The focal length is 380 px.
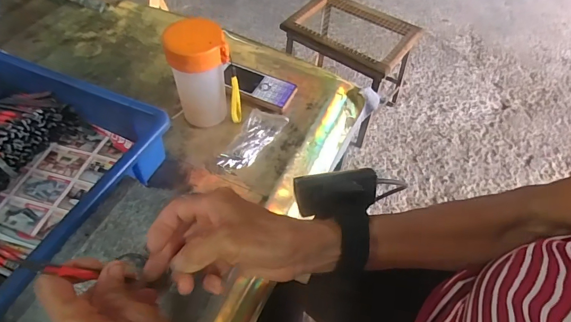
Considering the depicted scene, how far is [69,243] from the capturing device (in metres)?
0.353

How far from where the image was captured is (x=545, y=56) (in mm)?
1546

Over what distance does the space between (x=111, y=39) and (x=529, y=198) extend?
62.9 cm

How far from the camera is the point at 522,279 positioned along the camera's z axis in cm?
24.2

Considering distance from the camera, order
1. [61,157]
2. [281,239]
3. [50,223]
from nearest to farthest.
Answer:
1. [281,239]
2. [50,223]
3. [61,157]

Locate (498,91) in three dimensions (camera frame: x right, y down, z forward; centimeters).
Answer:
(79.8, -26.2, 141.1)

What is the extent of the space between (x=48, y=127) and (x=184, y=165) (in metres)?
0.177

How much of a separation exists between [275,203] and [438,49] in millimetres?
1384

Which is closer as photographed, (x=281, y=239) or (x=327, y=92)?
(x=281, y=239)

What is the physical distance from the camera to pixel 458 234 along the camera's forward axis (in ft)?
0.963

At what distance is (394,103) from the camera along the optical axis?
1.339 m

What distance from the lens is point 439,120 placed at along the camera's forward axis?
51.43 inches

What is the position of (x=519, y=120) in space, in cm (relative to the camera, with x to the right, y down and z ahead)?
(81.4, -14.1, 130.9)

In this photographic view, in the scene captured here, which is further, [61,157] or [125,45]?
[125,45]

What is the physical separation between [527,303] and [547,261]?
32 millimetres

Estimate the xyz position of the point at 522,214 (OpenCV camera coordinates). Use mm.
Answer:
(184, 41, 291)

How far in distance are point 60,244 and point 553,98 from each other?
63.19 inches

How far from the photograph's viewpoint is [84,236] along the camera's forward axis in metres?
0.358

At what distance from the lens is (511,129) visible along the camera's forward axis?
128.2 cm

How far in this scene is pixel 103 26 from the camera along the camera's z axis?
647mm

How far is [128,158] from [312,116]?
0.845ft

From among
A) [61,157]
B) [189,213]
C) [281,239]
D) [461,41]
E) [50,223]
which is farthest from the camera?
[461,41]

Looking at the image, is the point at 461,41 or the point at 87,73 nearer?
the point at 87,73
